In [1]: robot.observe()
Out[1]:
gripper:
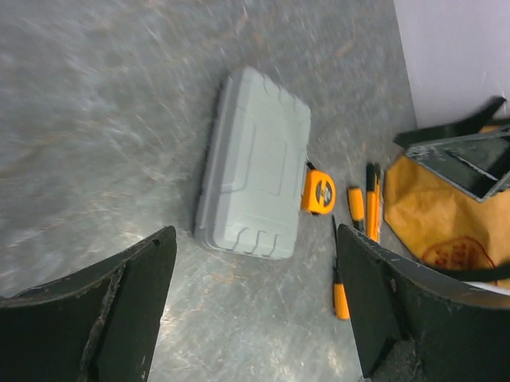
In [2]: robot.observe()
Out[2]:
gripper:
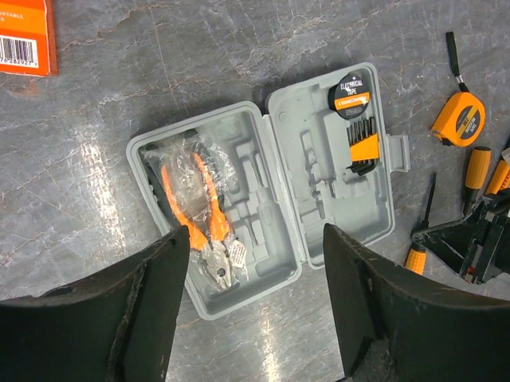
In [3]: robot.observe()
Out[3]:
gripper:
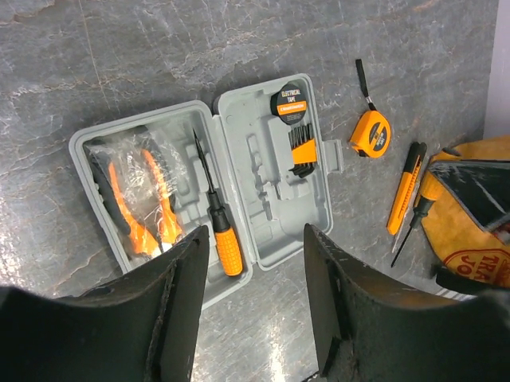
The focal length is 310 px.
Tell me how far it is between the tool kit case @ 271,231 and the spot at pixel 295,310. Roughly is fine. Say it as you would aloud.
thirteen centimetres
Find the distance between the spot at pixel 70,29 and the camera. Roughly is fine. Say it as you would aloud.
twenty-four centimetres
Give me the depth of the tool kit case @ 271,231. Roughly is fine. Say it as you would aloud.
thirty-eight centimetres
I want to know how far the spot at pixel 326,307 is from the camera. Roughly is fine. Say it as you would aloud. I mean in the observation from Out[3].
ten centimetres
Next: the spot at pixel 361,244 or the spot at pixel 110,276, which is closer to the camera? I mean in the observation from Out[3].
the spot at pixel 110,276
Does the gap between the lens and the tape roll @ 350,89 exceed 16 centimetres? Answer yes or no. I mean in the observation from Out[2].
yes
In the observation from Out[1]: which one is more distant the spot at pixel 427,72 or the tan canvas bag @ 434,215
the spot at pixel 427,72
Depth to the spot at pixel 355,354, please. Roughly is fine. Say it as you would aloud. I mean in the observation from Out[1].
fifty-three centimetres
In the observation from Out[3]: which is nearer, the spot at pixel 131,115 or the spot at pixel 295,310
the spot at pixel 131,115
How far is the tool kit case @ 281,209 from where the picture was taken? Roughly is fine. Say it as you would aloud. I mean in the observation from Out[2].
thirty-two centimetres
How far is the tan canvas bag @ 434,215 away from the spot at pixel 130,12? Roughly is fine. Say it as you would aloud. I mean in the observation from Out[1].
fifty-eight centimetres
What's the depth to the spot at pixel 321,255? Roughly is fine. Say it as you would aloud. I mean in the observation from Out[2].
thirty-six centimetres
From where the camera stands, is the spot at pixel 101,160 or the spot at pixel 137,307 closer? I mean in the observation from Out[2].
the spot at pixel 137,307
